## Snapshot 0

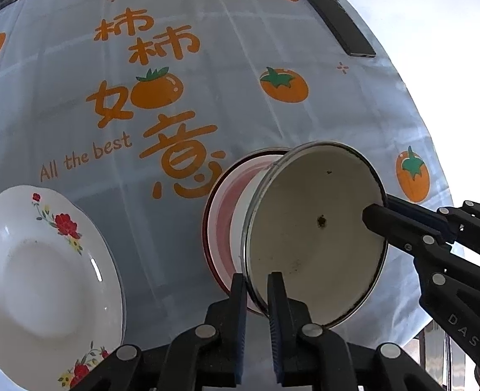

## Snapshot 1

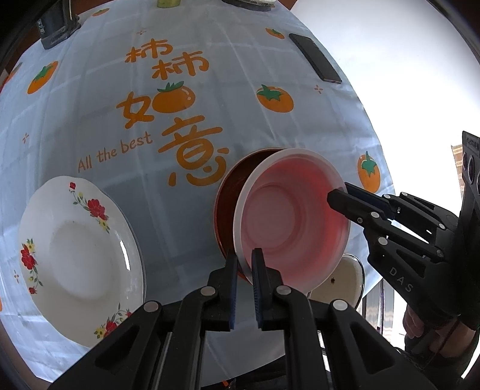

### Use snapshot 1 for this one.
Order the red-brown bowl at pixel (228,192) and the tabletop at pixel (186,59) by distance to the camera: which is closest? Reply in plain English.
the red-brown bowl

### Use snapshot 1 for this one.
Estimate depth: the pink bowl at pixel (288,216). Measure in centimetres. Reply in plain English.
The pink bowl at pixel (288,216) sits about 18.4 centimetres away.

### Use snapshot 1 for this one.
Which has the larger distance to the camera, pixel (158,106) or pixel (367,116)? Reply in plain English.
pixel (367,116)

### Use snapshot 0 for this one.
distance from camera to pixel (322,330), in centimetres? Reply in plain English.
Its depth is about 7.4 centimetres.

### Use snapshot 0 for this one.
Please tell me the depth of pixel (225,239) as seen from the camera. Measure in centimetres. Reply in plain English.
Estimated at 16.3 centimetres.

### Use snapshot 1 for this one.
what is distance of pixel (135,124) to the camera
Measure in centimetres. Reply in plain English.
Its depth is about 18.7 centimetres.

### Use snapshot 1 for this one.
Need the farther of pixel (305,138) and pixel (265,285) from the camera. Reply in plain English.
The farther one is pixel (305,138).

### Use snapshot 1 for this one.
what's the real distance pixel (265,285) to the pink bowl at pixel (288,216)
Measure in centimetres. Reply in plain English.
They're about 11.3 centimetres apart.

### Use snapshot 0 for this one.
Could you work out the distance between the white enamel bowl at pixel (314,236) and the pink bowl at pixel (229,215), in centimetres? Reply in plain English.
About 5.9 centimetres.

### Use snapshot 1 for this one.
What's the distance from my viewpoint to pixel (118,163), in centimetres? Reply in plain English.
About 17.5 centimetres from the camera.

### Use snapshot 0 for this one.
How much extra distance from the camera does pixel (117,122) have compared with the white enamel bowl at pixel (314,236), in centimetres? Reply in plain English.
By about 6.1 centimetres.

